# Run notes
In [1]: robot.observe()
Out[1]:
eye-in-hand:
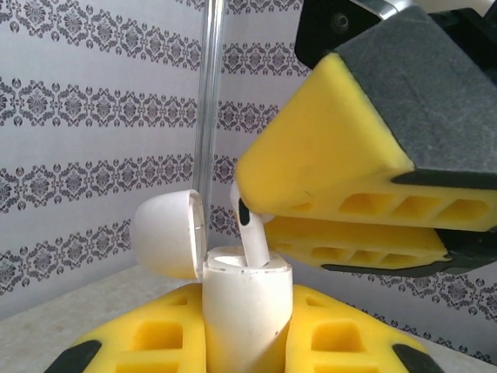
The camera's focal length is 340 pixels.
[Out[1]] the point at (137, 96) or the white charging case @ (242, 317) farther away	The point at (137, 96).
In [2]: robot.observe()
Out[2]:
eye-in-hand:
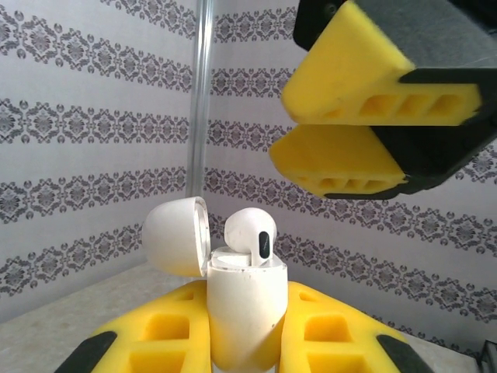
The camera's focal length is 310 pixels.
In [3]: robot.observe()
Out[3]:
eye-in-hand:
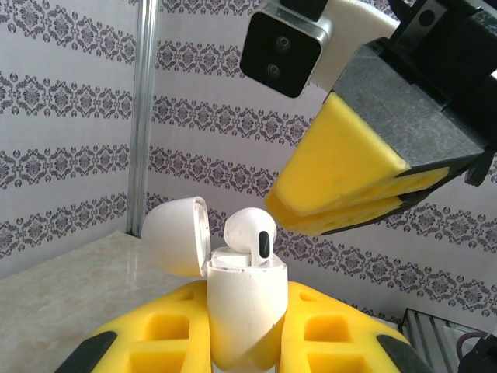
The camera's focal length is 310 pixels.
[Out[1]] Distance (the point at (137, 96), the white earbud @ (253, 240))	677 millimeters.
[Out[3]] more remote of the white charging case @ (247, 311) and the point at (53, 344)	The point at (53, 344).
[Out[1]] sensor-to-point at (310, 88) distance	80 millimeters.
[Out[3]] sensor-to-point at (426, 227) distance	620 millimeters.
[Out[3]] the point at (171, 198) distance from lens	842 millimeters.
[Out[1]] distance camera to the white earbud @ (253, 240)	83 millimeters.
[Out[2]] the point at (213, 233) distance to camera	897 millimeters.
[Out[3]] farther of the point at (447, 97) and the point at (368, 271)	The point at (368, 271).
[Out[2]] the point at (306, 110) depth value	102 millimeters.
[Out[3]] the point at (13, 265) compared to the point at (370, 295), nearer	The point at (13, 265).
